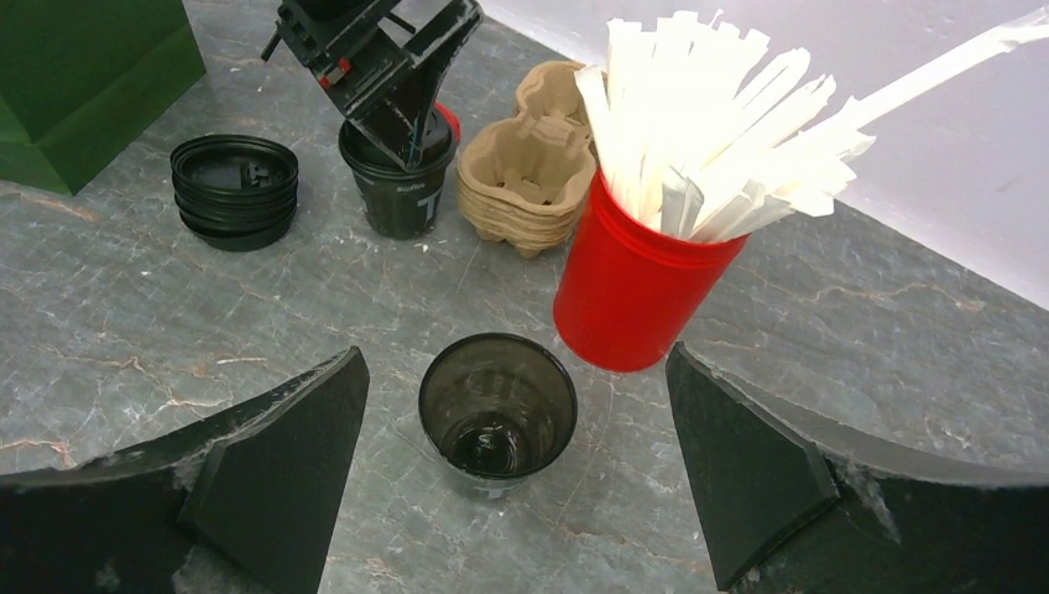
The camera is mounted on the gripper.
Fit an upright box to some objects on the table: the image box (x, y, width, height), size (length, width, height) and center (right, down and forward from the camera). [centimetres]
1. black plastic cup: [418, 333, 160, 166]; [8.7, 8.5, 9.3]; [-1.8, 8.5, 33.8] cm

